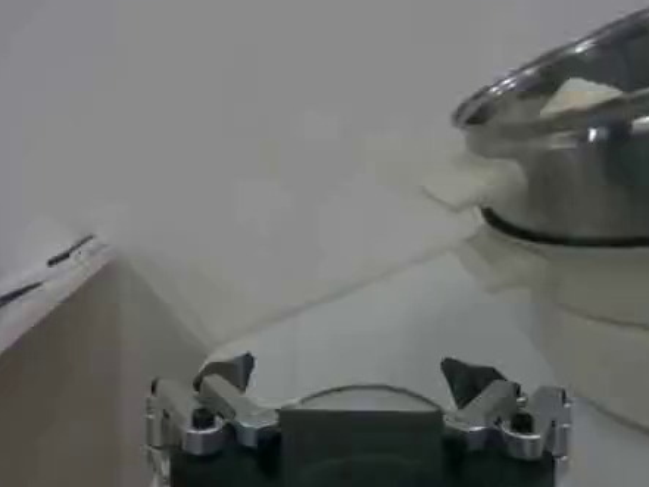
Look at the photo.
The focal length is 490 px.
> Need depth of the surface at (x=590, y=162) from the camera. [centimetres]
22.4 cm
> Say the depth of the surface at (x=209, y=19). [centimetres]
61.4 cm
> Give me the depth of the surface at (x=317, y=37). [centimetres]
61.5 cm
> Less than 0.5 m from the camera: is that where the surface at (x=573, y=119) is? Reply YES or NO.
YES
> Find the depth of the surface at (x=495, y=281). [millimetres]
294 mm
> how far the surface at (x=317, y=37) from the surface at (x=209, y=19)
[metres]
0.138 m
